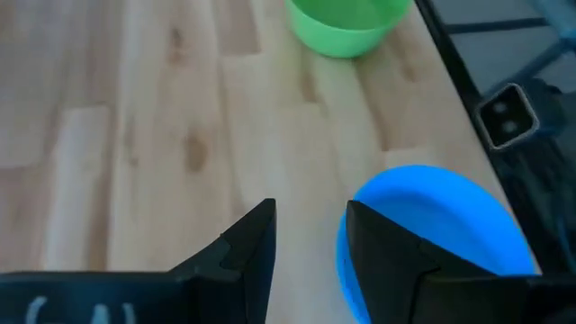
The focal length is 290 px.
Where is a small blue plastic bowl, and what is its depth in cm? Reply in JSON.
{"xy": [435, 202], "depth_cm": 22.0}
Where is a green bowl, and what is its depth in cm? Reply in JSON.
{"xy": [325, 31], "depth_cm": 24.7}
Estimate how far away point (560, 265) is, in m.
0.224
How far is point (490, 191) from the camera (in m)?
0.243
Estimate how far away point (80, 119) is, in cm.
24.3
